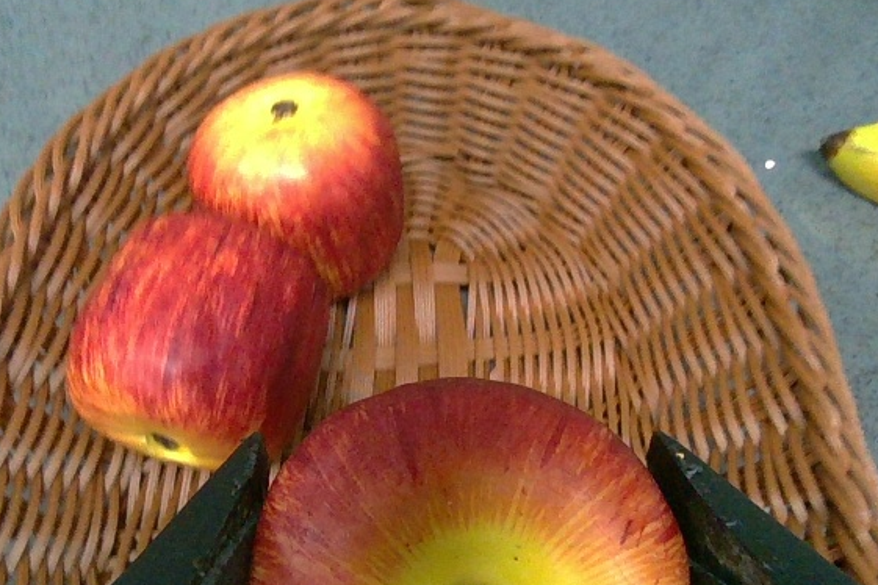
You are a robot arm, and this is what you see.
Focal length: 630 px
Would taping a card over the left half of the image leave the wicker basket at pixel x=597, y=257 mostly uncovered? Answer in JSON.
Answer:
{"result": "yes"}
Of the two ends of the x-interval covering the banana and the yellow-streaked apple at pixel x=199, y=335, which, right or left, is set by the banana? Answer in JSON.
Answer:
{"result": "right"}
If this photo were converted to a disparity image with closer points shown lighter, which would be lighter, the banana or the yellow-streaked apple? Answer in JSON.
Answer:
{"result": "the yellow-streaked apple"}
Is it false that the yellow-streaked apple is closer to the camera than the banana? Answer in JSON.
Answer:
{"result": "no"}
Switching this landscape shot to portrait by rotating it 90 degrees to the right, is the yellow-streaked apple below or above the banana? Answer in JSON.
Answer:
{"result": "above"}
